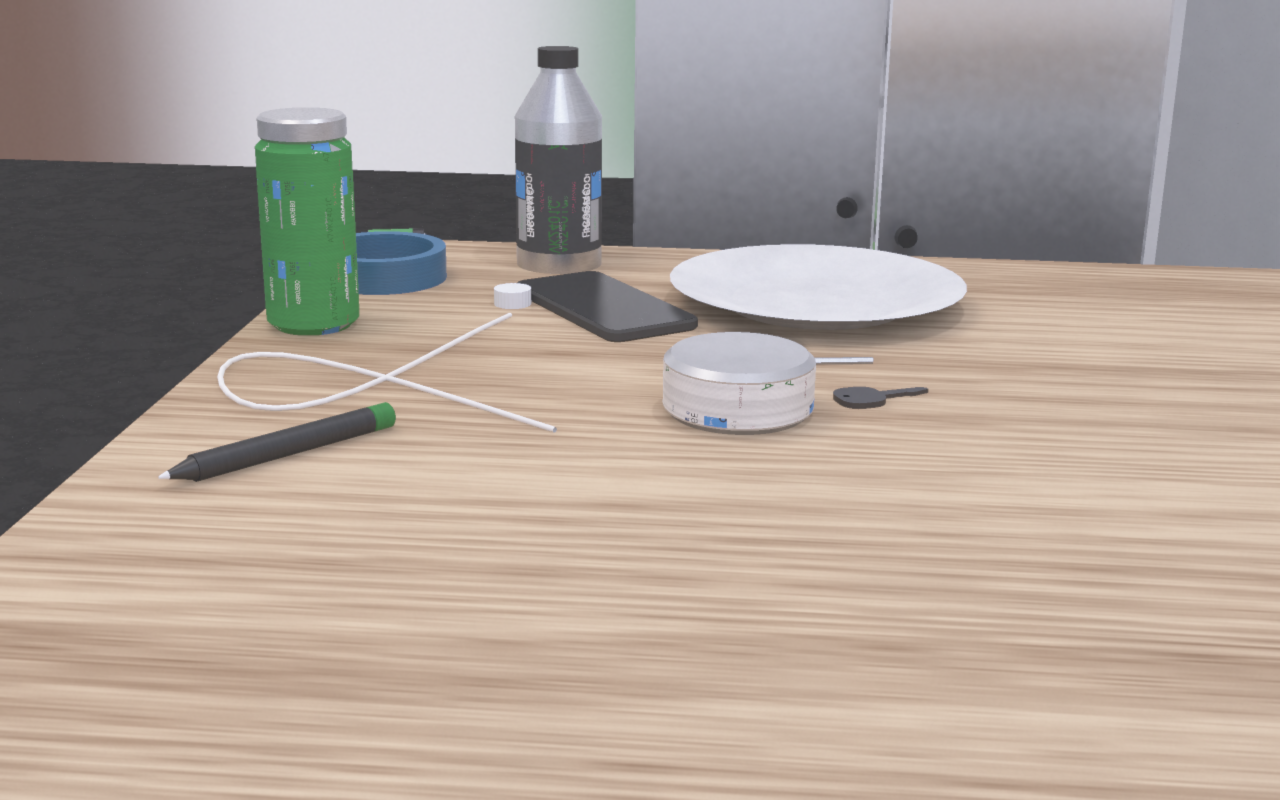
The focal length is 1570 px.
A string stretched from the cap @ x=512, y=296 to the bottle @ x=558, y=170 would measure 12.1 cm.
The distance of the surface at x=828, y=749 from the phone @ x=608, y=306 is about 54.4 cm.
In this photo, of the bottle @ x=558, y=170 and the surface at x=747, y=338, the one closer to the camera is the surface at x=747, y=338.
The depth of the phone @ x=608, y=306 is 105.9 cm.
Of the cap @ x=512, y=296 and the surface at x=711, y=16, the one in front from the camera's view is the cap @ x=512, y=296.
The distance from the camera to the surface at x=828, y=749 is 55.5 cm.
The surface at x=369, y=263 has a depth from the camera of 110.2 cm.
A straight line from the surface at x=711, y=16 to the surface at x=14, y=231 would be 331.9 cm long.
